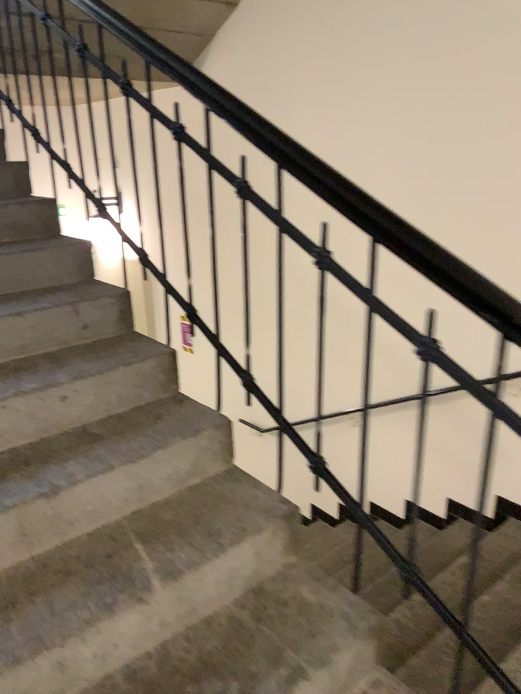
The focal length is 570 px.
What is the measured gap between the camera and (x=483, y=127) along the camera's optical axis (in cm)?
285

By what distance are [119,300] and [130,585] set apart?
43.4 inches

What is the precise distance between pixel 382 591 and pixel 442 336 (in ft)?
4.68

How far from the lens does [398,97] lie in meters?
3.19

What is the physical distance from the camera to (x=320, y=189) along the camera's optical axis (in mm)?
1279

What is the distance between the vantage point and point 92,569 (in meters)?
1.33

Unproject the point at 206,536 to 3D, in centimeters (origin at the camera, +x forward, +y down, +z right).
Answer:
(144, 50, -13)

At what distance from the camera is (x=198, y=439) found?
1683 millimetres

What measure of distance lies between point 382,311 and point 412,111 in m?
2.32

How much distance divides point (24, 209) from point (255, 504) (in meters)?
1.64

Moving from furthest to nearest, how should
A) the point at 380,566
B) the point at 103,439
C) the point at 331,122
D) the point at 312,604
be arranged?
1. the point at 331,122
2. the point at 380,566
3. the point at 103,439
4. the point at 312,604

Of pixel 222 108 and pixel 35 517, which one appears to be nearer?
pixel 35 517

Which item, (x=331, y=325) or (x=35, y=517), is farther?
(x=331, y=325)

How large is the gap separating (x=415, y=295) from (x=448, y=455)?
3.23 feet

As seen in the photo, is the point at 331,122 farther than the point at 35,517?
Yes

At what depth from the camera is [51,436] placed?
167 centimetres

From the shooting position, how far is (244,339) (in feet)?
5.52

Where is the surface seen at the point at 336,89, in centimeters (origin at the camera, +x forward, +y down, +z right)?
(353, -154, 48)

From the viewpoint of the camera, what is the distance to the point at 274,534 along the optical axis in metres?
1.53

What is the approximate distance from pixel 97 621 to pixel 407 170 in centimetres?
282

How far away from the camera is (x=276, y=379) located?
1.67 meters

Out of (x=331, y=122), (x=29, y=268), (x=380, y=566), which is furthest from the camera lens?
(x=331, y=122)

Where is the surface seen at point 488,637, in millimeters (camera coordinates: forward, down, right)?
(2270, 1182, 909)
